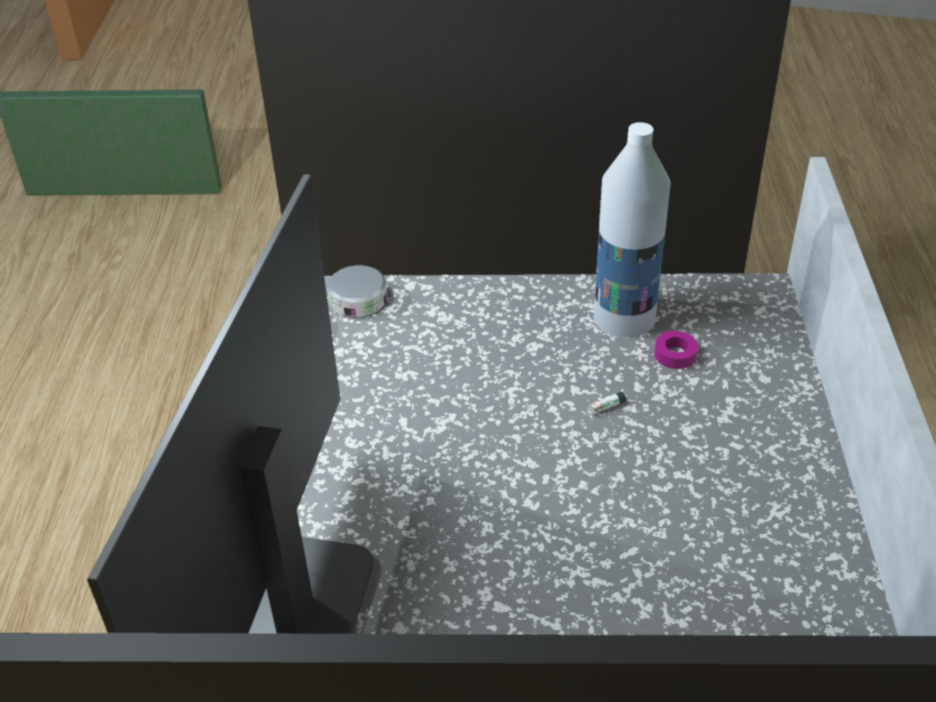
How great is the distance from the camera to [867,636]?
2.303 feet

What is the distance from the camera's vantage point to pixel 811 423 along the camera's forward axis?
1.514 metres

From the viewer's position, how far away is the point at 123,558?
0.877m

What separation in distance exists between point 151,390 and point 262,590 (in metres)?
1.443

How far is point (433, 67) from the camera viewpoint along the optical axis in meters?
1.900

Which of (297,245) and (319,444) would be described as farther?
(319,444)

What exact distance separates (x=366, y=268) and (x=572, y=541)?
0.560 m

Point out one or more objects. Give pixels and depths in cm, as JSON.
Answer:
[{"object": "bottle", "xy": [631, 238], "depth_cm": 153.2}, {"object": "can", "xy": [357, 291], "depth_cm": 168.3}]

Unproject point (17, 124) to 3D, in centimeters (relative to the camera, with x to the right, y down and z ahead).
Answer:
(-115.6, -58.1, 300.0)

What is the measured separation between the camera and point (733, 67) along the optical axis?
188.9 centimetres

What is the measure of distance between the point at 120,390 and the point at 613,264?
4.598 feet

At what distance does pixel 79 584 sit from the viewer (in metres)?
2.180

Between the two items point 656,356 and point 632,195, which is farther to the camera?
point 656,356

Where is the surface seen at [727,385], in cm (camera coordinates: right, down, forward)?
(34.8, 4.6, 157.1)

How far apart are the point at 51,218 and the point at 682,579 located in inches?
89.61

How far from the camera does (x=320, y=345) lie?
132.7 cm

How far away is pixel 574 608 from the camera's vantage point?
1.308m
